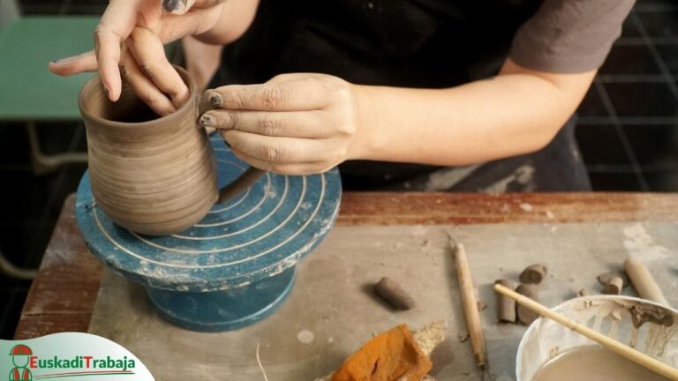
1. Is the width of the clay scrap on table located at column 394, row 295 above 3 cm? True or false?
False
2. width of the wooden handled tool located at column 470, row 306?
1.1 cm
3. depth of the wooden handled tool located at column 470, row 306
89.7 cm
